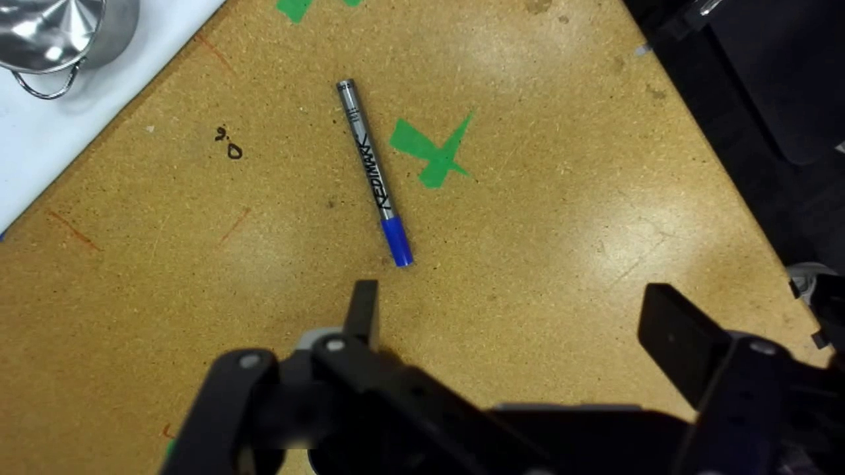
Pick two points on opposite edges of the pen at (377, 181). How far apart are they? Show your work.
Real span ≈ 16.0 cm
Edges: (343, 80), (405, 265)
Span in pixels = sqrt((405 - 343)^2 + (265 - 80)^2) = 195 px
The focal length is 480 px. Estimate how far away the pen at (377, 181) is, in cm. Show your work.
Depth = focal length * real span / span in pixels = 480 * 16.0 / 195 = 39.4 cm
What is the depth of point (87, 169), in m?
0.421
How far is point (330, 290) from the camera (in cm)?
45.0
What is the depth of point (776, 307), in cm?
45.1
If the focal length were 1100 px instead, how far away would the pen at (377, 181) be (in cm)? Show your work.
Depth = focal length * real span / span in pixels = 1100 * 16.0 / 195 = 90.3 cm
